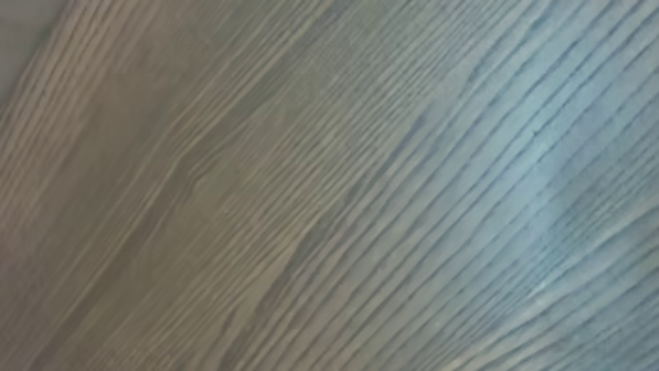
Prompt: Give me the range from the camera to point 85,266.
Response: 49.8 cm

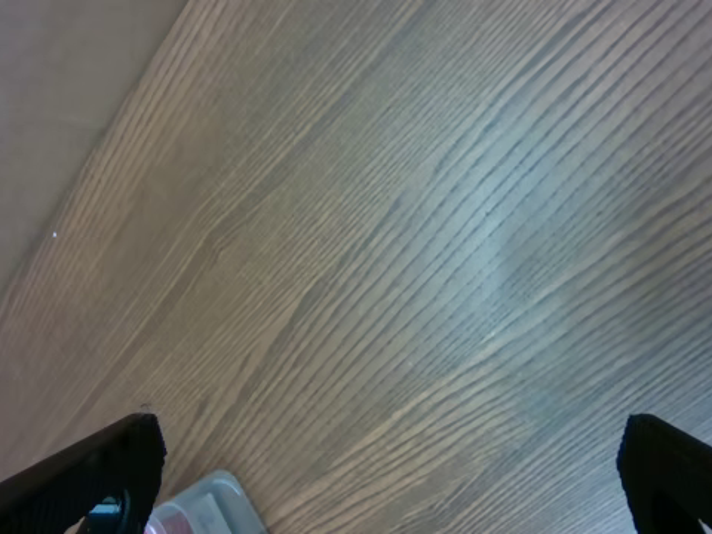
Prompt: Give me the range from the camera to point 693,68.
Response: 27.5 cm

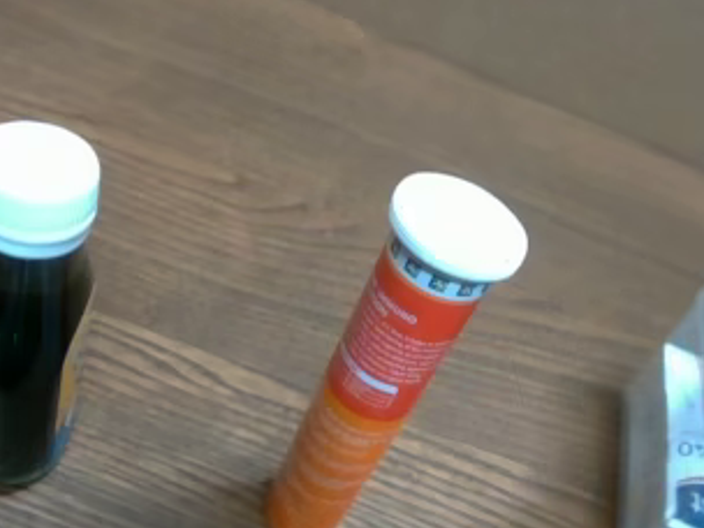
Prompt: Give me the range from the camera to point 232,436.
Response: 27.4 cm

